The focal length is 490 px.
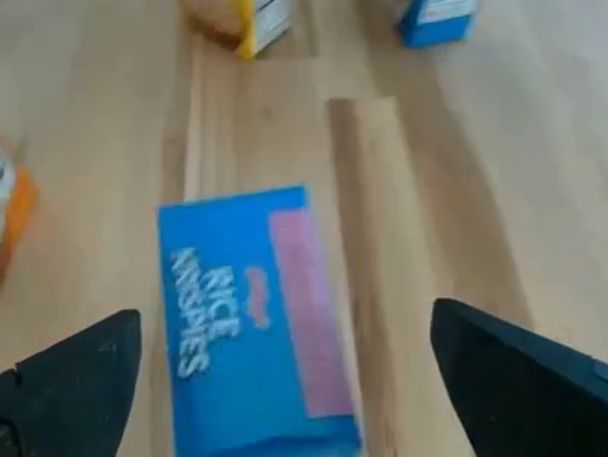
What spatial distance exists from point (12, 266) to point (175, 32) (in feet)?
0.67

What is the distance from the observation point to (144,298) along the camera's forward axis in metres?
0.25

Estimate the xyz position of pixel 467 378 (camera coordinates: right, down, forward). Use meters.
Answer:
(0.030, 0.028, 0.094)

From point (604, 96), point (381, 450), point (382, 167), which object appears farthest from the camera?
point (604, 96)

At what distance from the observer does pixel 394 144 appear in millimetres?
308

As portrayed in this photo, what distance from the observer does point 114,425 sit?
0.09m

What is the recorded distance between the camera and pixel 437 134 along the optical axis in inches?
12.37

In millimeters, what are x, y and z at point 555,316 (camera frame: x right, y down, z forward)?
(123, 44, 258)

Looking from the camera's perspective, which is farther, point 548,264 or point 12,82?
point 12,82

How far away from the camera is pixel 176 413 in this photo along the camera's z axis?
0.348 ft

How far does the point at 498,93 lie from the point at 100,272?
0.27 meters

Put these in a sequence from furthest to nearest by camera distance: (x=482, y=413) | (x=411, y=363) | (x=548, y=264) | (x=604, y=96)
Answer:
(x=604, y=96) → (x=548, y=264) → (x=411, y=363) → (x=482, y=413)

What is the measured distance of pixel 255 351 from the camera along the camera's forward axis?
4.44 inches

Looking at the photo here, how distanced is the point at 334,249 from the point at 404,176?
0.212 ft

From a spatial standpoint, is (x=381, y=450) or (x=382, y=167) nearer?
(x=381, y=450)

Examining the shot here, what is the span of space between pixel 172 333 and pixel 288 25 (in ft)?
0.96

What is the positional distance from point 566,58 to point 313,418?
1.110 feet

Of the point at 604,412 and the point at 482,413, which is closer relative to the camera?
the point at 604,412

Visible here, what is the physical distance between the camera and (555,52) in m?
0.36

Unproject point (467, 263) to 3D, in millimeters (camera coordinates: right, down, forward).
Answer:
(84, 18, 270)

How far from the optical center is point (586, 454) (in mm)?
69

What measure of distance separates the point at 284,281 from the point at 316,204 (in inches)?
6.42

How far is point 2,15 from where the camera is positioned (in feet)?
1.17
